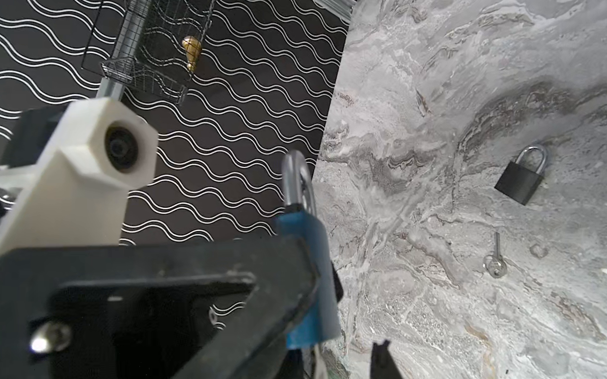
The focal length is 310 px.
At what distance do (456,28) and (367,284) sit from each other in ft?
1.142

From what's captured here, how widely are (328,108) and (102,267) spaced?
2.361 feet

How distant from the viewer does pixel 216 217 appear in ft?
2.163

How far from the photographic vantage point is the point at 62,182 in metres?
0.131

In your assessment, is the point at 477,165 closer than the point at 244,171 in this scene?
Yes

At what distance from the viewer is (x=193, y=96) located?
63.9cm

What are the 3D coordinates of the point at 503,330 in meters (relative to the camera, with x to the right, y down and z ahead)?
(0.175, 0.115, 0.255)

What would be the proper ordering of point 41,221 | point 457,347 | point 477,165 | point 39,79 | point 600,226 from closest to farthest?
point 41,221 → point 600,226 → point 457,347 → point 477,165 → point 39,79

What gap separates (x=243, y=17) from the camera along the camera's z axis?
0.679m

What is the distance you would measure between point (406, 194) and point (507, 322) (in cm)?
18.7

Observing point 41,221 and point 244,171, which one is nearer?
point 41,221

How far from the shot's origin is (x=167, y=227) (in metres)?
0.621

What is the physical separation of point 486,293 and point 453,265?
1.71 inches

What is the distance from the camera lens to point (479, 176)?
31.2 centimetres

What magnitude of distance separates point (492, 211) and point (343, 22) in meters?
0.654

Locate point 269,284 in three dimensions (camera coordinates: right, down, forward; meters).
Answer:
(-0.008, 0.023, 0.082)

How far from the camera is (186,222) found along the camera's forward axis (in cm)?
63.6

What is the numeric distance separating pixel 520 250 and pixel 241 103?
1.889 feet

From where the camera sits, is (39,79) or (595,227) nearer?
(595,227)

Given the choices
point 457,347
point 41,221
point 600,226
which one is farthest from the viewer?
point 457,347

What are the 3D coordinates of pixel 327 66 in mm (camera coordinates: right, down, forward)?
(63, -286, 767)

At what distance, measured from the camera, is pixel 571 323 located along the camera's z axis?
8.39 inches

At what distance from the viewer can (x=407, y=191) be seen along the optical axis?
403 mm
